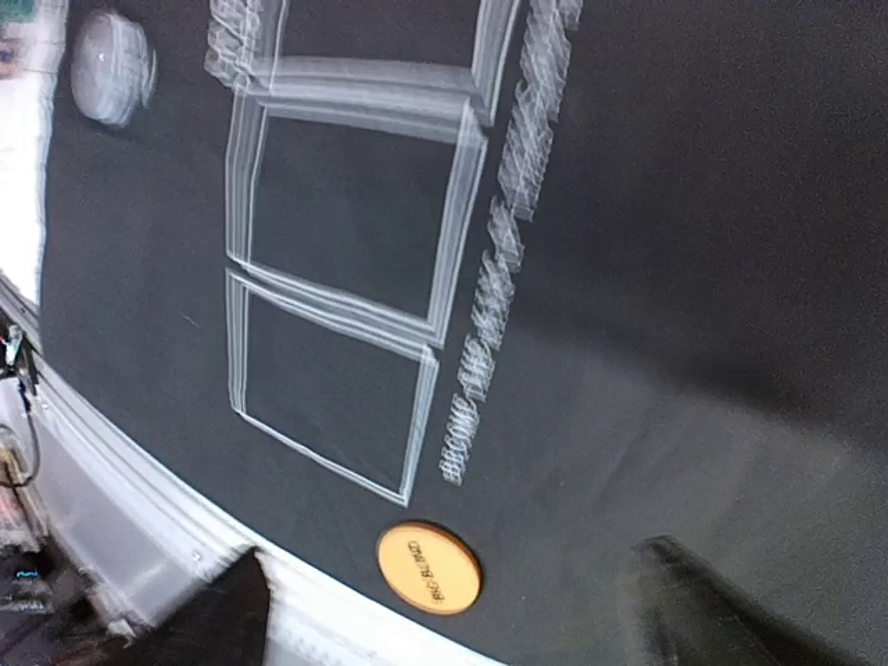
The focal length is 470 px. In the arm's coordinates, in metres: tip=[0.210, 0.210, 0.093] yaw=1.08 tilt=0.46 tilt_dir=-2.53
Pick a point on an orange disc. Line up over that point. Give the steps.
Orange disc: pixel (426, 565)
Going straight down, the gripper lands at: (542, 424)
Gap right in the image ≈ -0.051 m
Gap up in the image ≈ -0.084 m
Image right, in the arm's axes = (cos(yaw), sin(yaw)) = (cos(1.08), sin(1.08)) = (0.471, 0.882)
Image up, in the arm's axes = (-sin(yaw), cos(yaw)) = (-0.882, 0.471)
Move = gap right × image right + gap up × image up = -0.051 × (0.471, 0.882) + (-0.084) × (-0.882, 0.471) = (0.050, -0.085) m
Target = tip + move = (0.210, 0.210) + (0.050, -0.085) = (0.260, 0.125) m
Distance to move = √(0.050² + (-0.085)²) = 0.099 m
Lined up before the move (within 0.02 m)? 0.099 ≥ 0.02, so no
